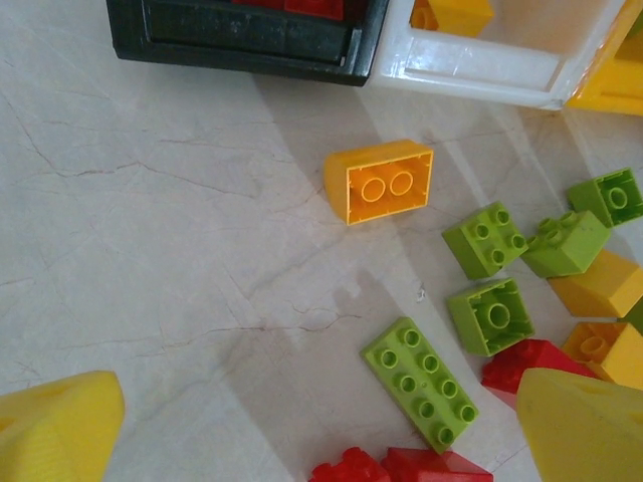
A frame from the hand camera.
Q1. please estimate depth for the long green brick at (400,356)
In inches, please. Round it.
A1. 8 inches

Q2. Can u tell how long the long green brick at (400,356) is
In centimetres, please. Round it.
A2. 6 centimetres

